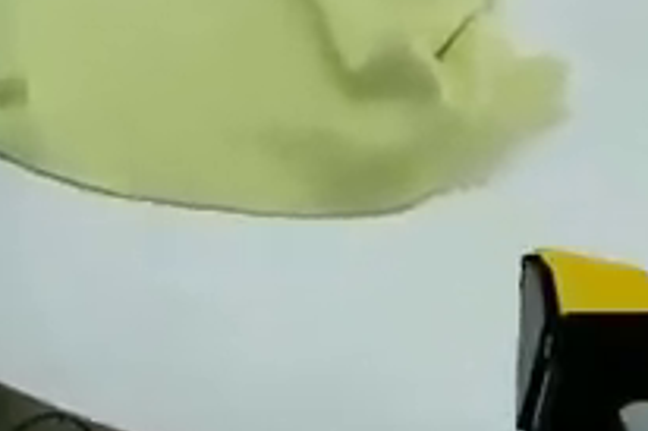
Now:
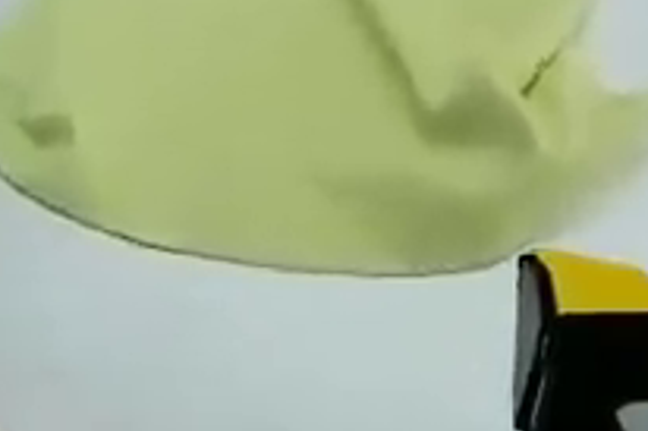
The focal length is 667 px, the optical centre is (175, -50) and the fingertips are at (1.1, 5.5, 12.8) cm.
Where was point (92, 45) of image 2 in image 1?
[49, 14]
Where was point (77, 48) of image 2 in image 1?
[35, 18]
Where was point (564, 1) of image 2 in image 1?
out of view
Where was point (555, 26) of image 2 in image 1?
out of view
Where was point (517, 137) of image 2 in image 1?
[427, 95]
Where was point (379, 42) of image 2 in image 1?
[310, 11]
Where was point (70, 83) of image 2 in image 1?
[28, 49]
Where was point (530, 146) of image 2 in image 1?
[438, 102]
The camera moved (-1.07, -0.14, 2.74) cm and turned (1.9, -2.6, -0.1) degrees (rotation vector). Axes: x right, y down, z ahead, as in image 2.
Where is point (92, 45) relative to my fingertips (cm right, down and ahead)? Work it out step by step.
Same point in image 1: (49, 14)
Lens distortion: too large to triangulate
Estimated depth ≈ 32.8 cm
Right of the camera = (x - centre x) * depth / focal length = (92 - 175) * 32.8 / 667 = -4.1 cm
Down from the camera = (y - centre y) * depth / focal length = (45 - (-50)) * 32.8 / 667 = 4.7 cm
From the fingertips = (right, down, depth) - fingertips = (-4.1, 4.7, 32.8) - (1.1, 5.5, 12.8) = (-5.2, -0.8, 20.0) cm
Would closing now pinch that exact spot? no
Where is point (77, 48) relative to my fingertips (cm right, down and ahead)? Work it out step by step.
Same point in image 1: (35, 18)
Lens distortion: too large to triangulate
Estimated depth ≈ 32.8 cm
Right of the camera = (x - centre x) * depth / focal length = (77 - 175) * 32.8 / 667 = -4.8 cm
Down from the camera = (y - centre y) * depth / focal length = (48 - (-50)) * 32.8 / 667 = 4.8 cm
From the fingertips = (right, down, depth) - fingertips = (-4.8, 4.8, 32.8) - (1.1, 5.5, 12.8) = (-5.9, -0.7, 20.0) cm
Would closing now pinch that exact spot? no
